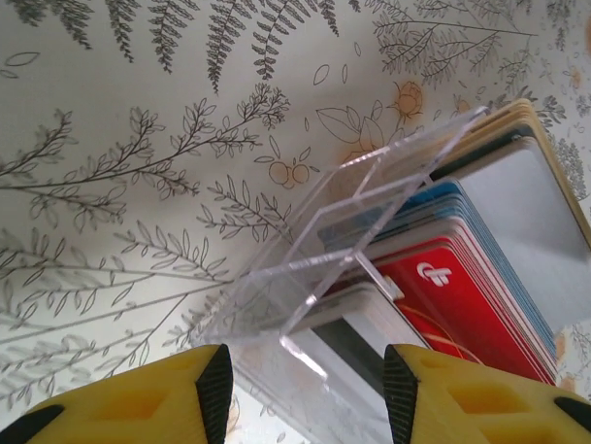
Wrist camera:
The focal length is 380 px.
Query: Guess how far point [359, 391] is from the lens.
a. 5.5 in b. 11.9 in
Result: a. 5.5 in
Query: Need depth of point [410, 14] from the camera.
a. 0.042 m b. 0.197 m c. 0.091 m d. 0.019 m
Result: b. 0.197 m
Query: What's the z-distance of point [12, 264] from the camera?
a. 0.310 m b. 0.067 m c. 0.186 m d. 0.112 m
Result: d. 0.112 m
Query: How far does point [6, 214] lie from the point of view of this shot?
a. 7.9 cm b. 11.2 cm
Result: b. 11.2 cm
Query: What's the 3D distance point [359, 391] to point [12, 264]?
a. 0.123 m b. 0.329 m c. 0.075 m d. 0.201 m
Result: a. 0.123 m
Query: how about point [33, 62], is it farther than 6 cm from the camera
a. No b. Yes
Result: b. Yes
